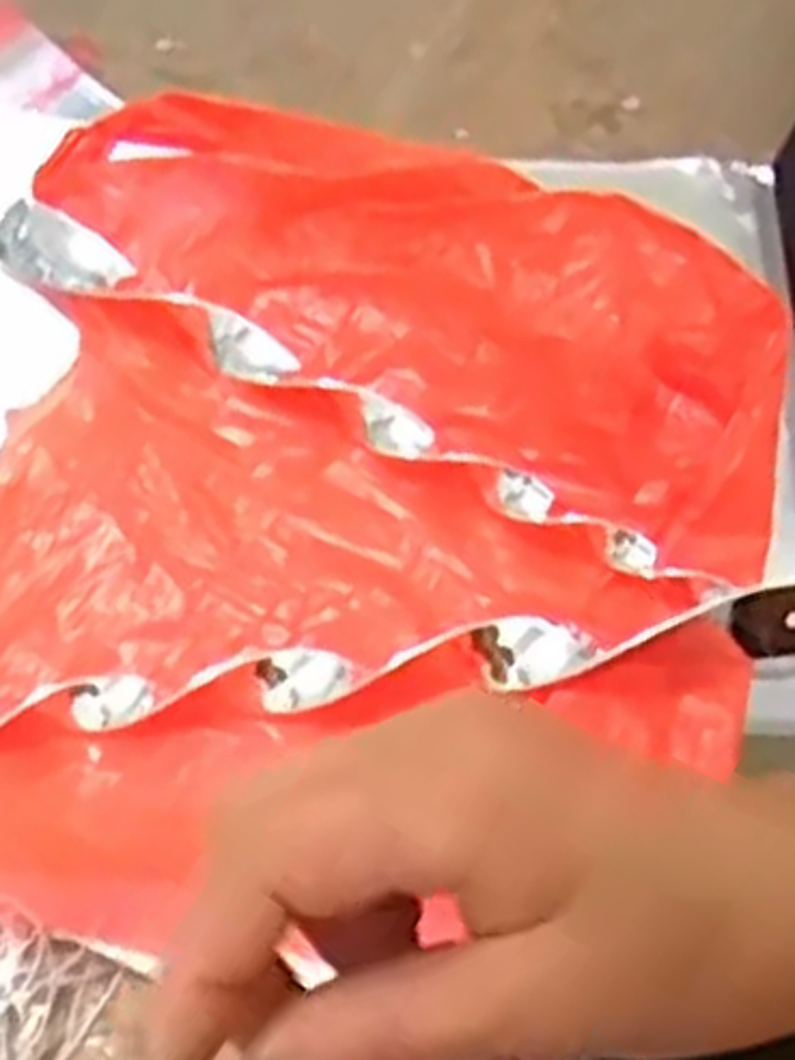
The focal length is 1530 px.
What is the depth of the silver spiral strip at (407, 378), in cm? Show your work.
Edges: (0, 254), (783, 319)
Actual size ≈ 25.1 cm
Apparent size = √((783 - 0)² + (319 - 254)²) = 786 px
Distance from the camera = focal length × actual size / apparent size = 1530 × 25.1 / 786 = 48.9 cm
